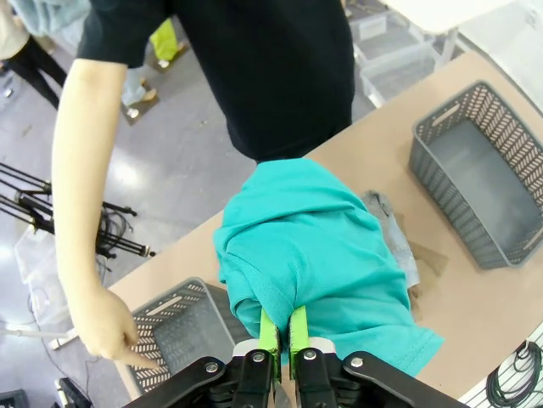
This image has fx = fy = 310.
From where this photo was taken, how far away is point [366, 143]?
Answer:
~61.4 cm.
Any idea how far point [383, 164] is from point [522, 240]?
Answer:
~33.7 cm.
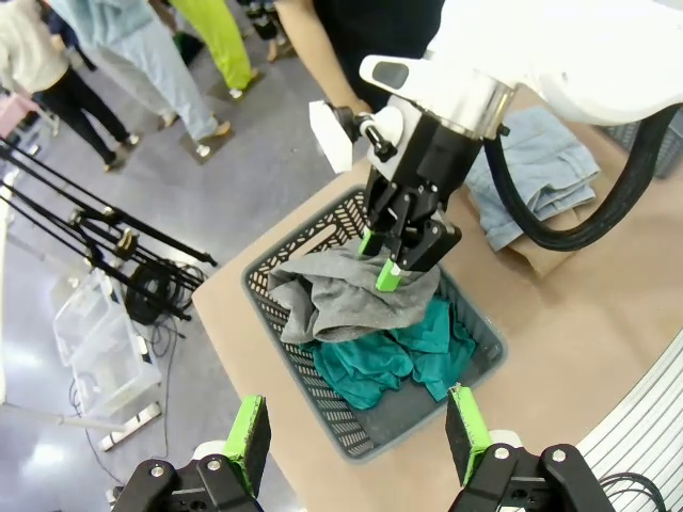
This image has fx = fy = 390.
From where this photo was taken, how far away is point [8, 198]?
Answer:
~118.7 cm.
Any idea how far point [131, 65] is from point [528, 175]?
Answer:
~235.2 cm.
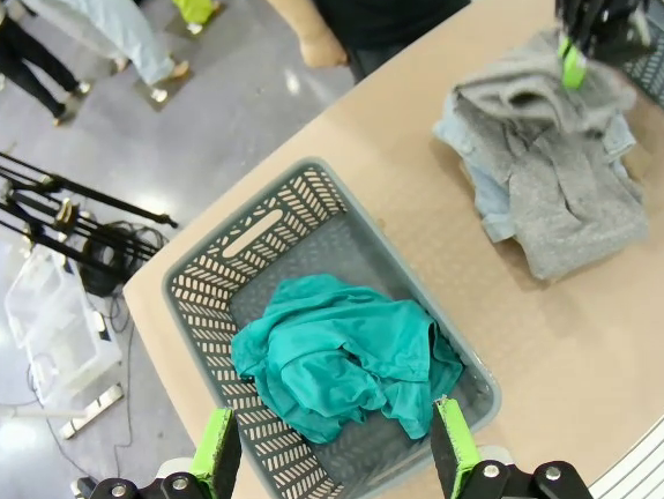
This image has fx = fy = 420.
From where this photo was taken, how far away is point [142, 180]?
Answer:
~186.4 cm.
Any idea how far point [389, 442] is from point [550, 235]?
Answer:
~27.8 cm.
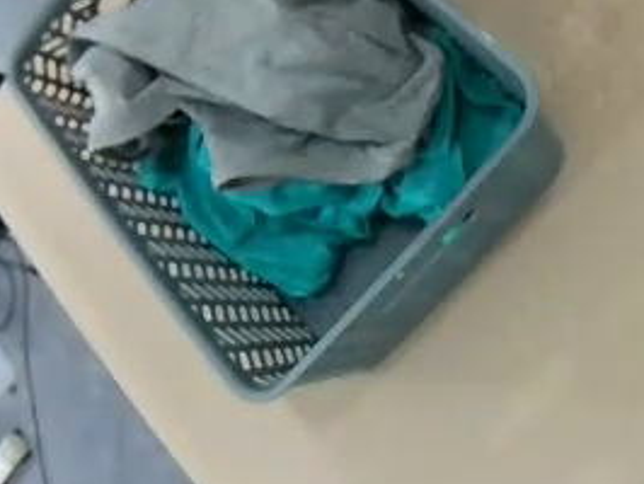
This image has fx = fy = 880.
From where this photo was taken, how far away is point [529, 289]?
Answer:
~51.8 cm.
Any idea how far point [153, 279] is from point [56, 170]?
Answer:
~24.8 cm.
